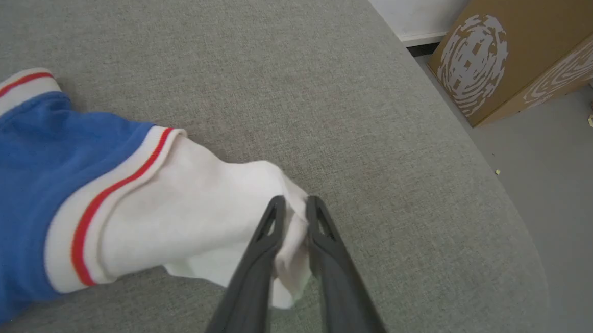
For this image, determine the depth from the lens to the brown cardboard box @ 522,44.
~49.5 cm
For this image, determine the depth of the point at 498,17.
~52.3 cm
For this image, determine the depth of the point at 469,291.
~14.8 cm
